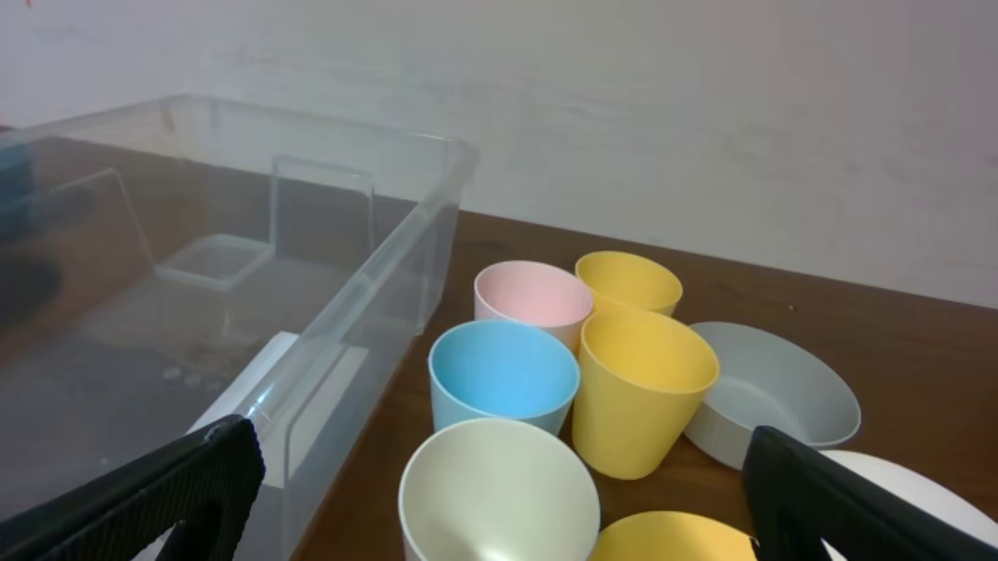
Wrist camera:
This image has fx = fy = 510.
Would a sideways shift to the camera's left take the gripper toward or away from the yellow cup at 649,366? Away from.
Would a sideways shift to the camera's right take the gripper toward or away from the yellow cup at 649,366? Toward.
